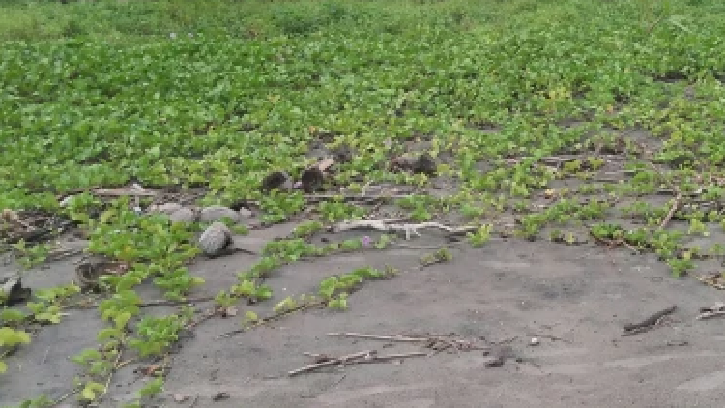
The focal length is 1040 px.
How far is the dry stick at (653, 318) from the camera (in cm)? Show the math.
Edge pixels: (623, 333), (676, 311)
Actual span: about 20.4 cm
Apparent span = sqrt((676 - 623)^2 + (333 - 311)^2) = 57 px
Distance = focal length * actual span / apparent span = 1040 * 20.4 / 57 = 372.2 cm
